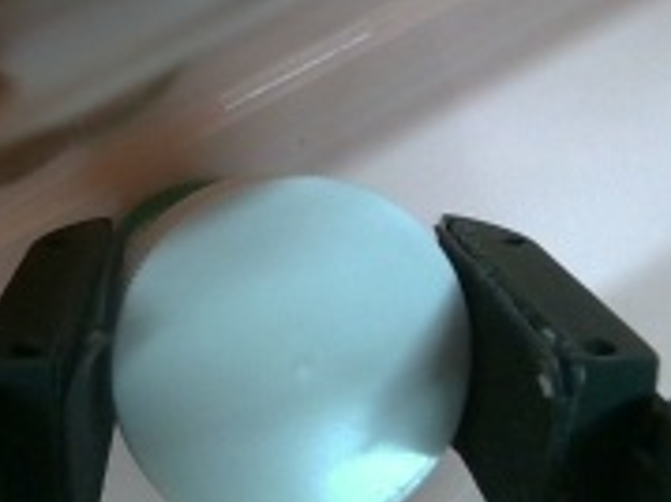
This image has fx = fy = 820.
measured depth of the point at 211,174: 13.6 cm
point-to-point distance the point at 447,110–the point at 271,1: 3.8 cm
the point at 271,1 observed depth: 13.4 cm
the point at 624,260 depth from viewpoint: 16.4 cm
distant one of the point at 447,110, the point at 624,466: the point at 447,110
the point at 73,91 camera distance: 12.7 cm
depth reading for the point at 616,410: 7.6 cm
